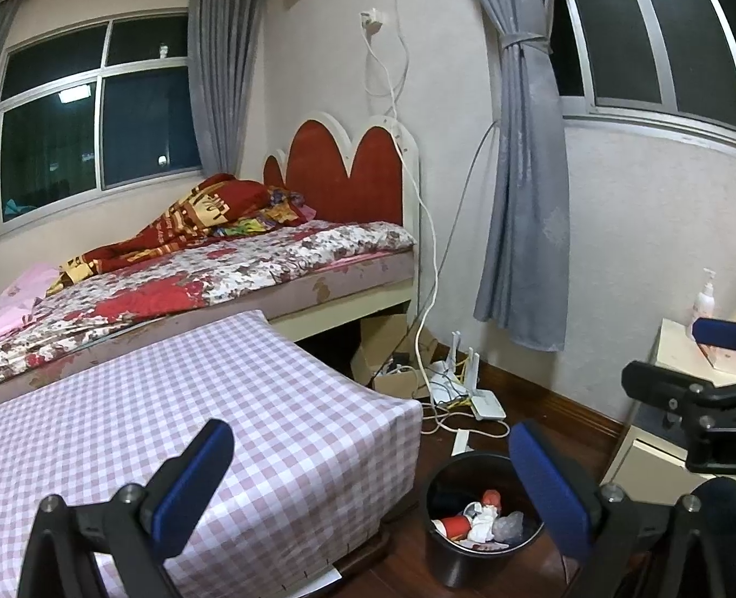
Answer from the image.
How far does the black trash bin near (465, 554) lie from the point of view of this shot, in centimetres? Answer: Approx. 36.8 centimetres
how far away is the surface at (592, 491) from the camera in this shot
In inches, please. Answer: Approx. 2.4 inches
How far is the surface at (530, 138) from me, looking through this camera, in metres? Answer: Approx. 0.701 metres
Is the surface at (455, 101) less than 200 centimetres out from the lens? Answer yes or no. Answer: Yes
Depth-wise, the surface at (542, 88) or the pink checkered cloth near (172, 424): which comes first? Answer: The pink checkered cloth near (172, 424)
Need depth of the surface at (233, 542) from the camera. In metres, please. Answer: Approx. 0.266 metres
